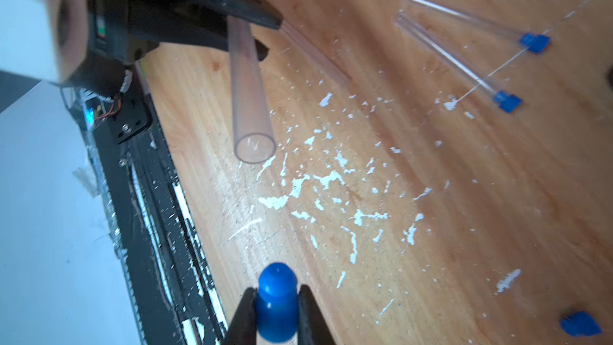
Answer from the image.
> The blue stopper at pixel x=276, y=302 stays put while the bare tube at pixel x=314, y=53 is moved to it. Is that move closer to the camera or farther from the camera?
closer
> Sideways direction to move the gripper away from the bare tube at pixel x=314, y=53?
left
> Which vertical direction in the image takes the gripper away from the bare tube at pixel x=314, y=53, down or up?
down
